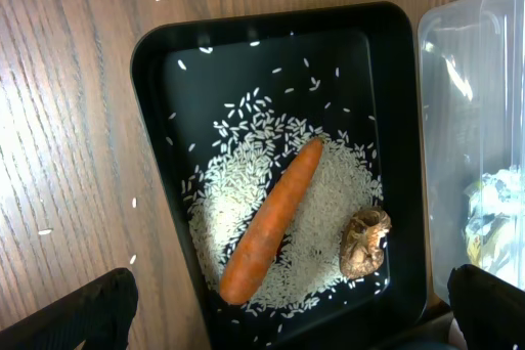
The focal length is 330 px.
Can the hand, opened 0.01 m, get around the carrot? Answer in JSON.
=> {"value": false}
